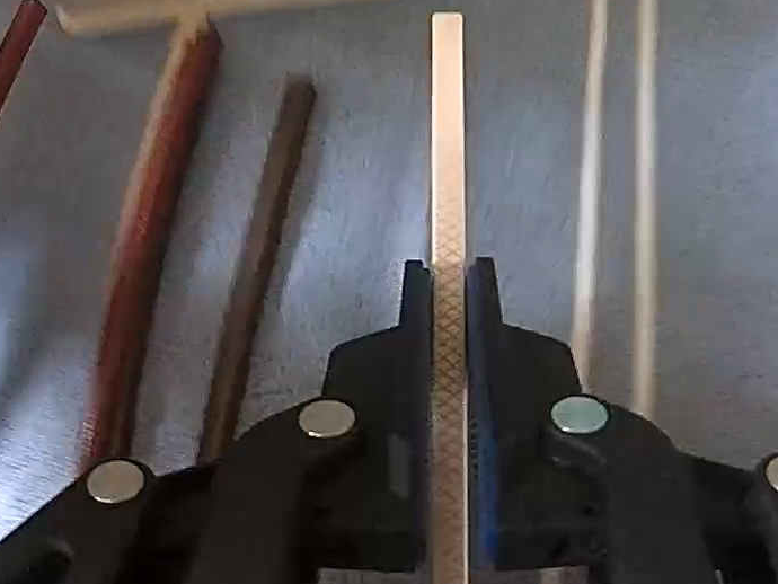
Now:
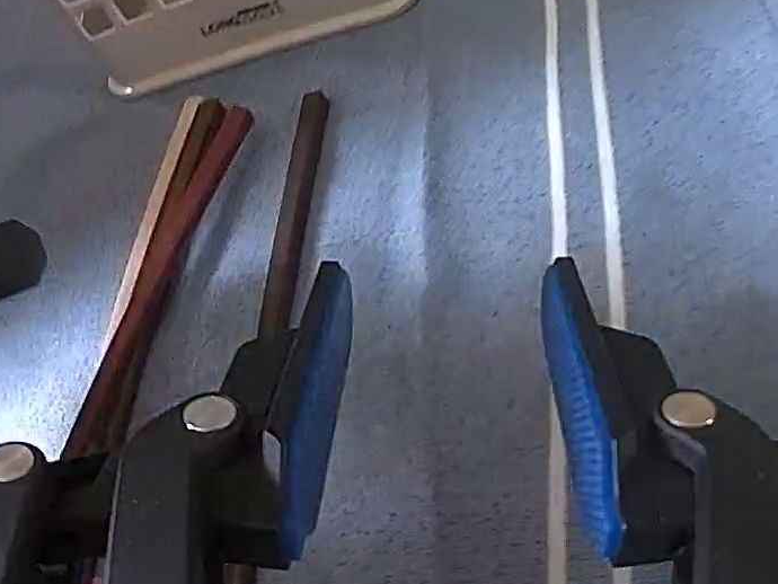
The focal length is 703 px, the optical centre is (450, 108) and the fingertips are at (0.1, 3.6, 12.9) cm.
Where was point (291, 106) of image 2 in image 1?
[273, 84]
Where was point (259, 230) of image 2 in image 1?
[221, 243]
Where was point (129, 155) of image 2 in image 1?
[70, 108]
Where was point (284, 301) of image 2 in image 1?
[251, 319]
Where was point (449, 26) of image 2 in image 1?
[473, 16]
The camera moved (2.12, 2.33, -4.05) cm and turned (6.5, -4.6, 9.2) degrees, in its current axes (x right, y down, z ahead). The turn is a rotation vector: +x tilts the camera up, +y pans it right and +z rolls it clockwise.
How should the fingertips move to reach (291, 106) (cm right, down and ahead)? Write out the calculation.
Same point in image 1: (273, 84)
Lens distortion: small
Without the rotation = (273, 84) rotated by (-6.5, 4.6, -9.2) degrees = (336, 187)
Disparity in y = 187 − 106 = 81 px
Pixels from centre = 187 − 108 = 79 px
Depth = (focal length × move down − pixels from centre × move ahead) ÷ disparity = (703 × 2.33 − 79 × (-4.05)) ÷ 81 = (1637.99 − (-319.95)) ÷ 81 = 1957.94 ÷ 81 = 24.2 cm
Right of the camera = (x − centre x) × depth ÷ focal length = (291 − 450) × 24.2 ÷ 703 = -5.5 cm
Down from the camera = (y − centre y) × depth ÷ focal length = (106 − 108) × 24.2 ÷ 703 = -0.1 cm
From the fingertips = (right, down, depth) − fingertips = (-5.5, -0.1, 24.2) − (0.1, 3.6, 12.9) = (-5.6, -3.7, 11.3) cm
If I closed now, would that point be between the fingertips? no
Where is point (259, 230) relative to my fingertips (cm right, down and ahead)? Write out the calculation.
Same point in image 1: (221, 243)
Lens distortion: small
Without the rotation = (221, 243) rotated by (-6.5, 4.6, -9.2) degrees = (307, 355)
Disparity in y = 355 − 230 = 125 px
Pixels from centre = 355 − 108 = 247 px
Depth = (focal length × move down − pixels from centre × move ahead) ÷ disparity = (703 × 2.33 − 247 × (-4.05)) ÷ 125 = (1637.99 − (-1000.35)) ÷ 125 = 2638.34 ÷ 125 = 21.1 cm
Right of the camera ≈ -5.9 cm
Down from the camera ≈ 3.8 cm
From the fingertips = (right, down, depth) − fingertips = (-5.9, 3.8, 21.1) − (0.1, 3.6, 12.9) = (-6.0, 0.2, 8.2) cm
If I closed now, would that point be between the fingertips? no
